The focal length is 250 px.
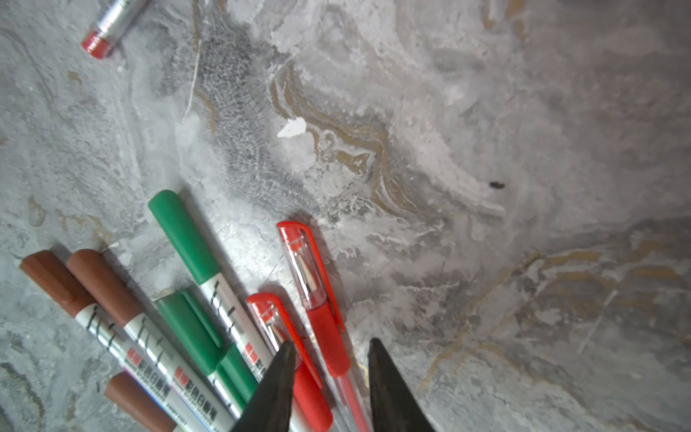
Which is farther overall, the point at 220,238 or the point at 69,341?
the point at 69,341

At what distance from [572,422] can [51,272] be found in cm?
25.0

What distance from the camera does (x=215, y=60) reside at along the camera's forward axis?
4.07 inches

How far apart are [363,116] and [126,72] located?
0.373 ft

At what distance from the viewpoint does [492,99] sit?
9.2cm

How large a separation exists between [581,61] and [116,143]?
195 mm

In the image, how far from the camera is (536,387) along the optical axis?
0.341ft

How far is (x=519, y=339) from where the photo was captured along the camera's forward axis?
102 millimetres

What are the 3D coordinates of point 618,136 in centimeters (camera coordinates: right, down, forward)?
(9.2, -2.5, 8.8)

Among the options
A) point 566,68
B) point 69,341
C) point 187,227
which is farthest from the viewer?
point 69,341

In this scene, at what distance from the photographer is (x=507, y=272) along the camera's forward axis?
0.325ft

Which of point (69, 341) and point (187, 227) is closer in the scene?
point (187, 227)

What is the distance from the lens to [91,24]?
4.30 inches

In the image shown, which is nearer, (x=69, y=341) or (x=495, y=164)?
(x=495, y=164)

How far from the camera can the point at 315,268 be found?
0.11m

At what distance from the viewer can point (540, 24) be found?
8.6 cm

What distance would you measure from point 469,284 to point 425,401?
0.177 ft

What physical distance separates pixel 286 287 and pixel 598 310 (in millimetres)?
123

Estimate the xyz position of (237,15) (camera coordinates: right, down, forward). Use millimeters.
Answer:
(-45, -78, 100)

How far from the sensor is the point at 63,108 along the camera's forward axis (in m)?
0.12

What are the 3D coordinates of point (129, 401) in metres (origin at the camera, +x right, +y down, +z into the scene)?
(-0.114, 0.091, 0.125)

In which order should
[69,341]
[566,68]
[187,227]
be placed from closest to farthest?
[566,68], [187,227], [69,341]

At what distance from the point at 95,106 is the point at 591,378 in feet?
0.80
